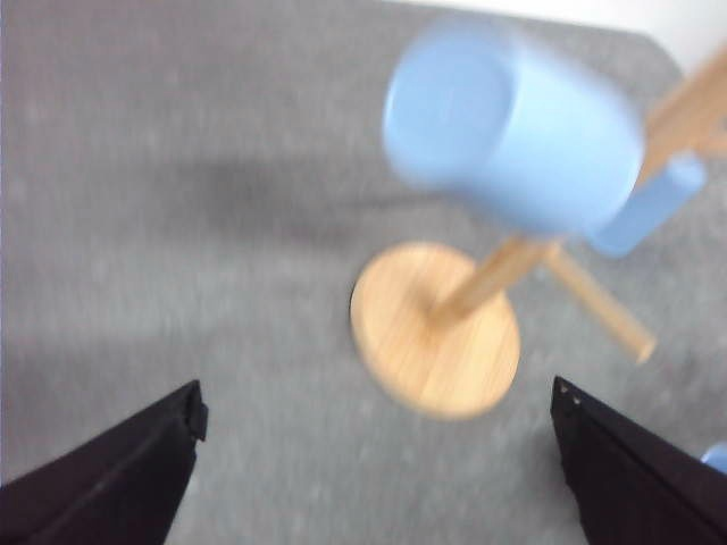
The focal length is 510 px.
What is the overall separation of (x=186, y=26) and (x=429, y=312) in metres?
0.36

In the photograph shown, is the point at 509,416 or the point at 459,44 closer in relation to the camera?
the point at 459,44

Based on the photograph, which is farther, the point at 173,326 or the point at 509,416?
the point at 509,416

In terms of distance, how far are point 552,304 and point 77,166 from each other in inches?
16.69

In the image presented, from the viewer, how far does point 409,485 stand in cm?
36.0

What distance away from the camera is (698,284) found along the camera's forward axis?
608 millimetres

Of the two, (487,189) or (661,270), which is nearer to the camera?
(487,189)

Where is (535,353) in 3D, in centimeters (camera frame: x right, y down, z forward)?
(14.1, 7.3, 46.3)

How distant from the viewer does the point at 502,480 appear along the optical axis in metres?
0.39

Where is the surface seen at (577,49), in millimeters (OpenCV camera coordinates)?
(304, -340, 792)

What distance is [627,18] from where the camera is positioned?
869 millimetres

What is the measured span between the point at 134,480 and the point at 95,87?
1.386ft

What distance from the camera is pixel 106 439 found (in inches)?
3.81

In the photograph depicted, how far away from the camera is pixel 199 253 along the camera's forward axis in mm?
387

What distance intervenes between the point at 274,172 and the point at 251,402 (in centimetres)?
20.4

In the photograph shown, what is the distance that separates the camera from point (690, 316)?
1.881 feet

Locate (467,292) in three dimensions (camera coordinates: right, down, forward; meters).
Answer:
(0.064, 0.015, 0.370)

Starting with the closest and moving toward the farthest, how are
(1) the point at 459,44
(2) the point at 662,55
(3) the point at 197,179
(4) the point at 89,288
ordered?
(1) the point at 459,44
(4) the point at 89,288
(3) the point at 197,179
(2) the point at 662,55

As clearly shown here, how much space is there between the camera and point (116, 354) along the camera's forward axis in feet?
1.08

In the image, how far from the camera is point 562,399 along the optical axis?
0.12 metres

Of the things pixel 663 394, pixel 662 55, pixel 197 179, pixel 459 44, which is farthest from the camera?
pixel 662 55

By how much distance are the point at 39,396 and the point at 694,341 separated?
0.59 m

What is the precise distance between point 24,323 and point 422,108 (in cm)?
27.8
